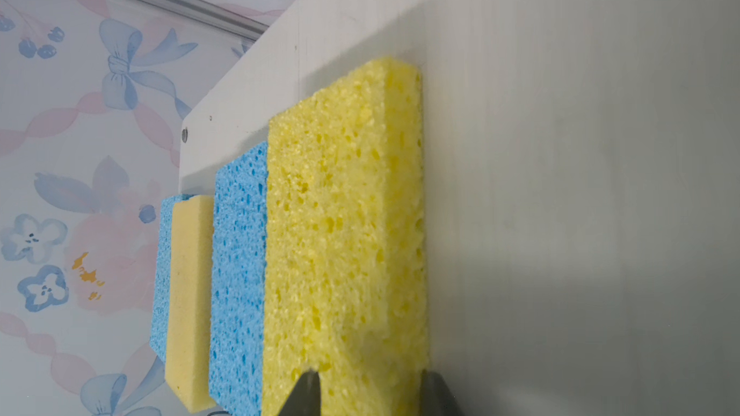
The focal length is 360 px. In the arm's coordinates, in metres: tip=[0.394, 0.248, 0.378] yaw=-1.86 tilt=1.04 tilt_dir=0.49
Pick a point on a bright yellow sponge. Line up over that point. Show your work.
Bright yellow sponge: at (344, 287)
Going straight down, the gripper lands at: (411, 381)
Offset right in the picture ≈ -0.007 m
Offset up in the picture ≈ 0.025 m
Picture right, in the arm's axes = (cos(yaw), sin(yaw)) = (cos(-1.86), sin(-1.86)) = (-0.285, -0.958)
Picture up, in the arm's axes = (-sin(yaw), cos(yaw)) = (0.958, -0.285)
Move = offset right · picture right + offset up · picture up = -0.007 · (-0.285, -0.958) + 0.025 · (0.958, -0.285) = (0.026, 0.000) m
Goal = tip + move = (0.394, 0.248) + (0.026, 0.000) = (0.420, 0.248) m
Length of the move = √(0.026² + 0.000²) = 0.026 m
Lined up to begin with (within 0.02 m)? 0.026 ≥ 0.02, so no
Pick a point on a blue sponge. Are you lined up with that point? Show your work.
Blue sponge: at (240, 195)
Going straight down, the gripper lands at: (411, 381)
Offset right in the picture ≈ -0.101 m
Offset up in the picture ≈ 0.061 m
Picture right, in the arm's axes = (cos(yaw), sin(yaw)) = (cos(-1.86), sin(-1.86)) = (-0.285, -0.958)
Picture up, in the arm's axes = (-sin(yaw), cos(yaw)) = (0.958, -0.285)
Move = offset right · picture right + offset up · picture up = -0.101 · (-0.285, -0.958) + 0.061 · (0.958, -0.285) = (0.087, 0.079) m
Goal = tip + move = (0.394, 0.248) + (0.087, 0.079) = (0.481, 0.327) m
Length of the move = √(0.087² + 0.079²) = 0.118 m
Lined up (within 0.02 m)? 0.118 ≥ 0.02, so no
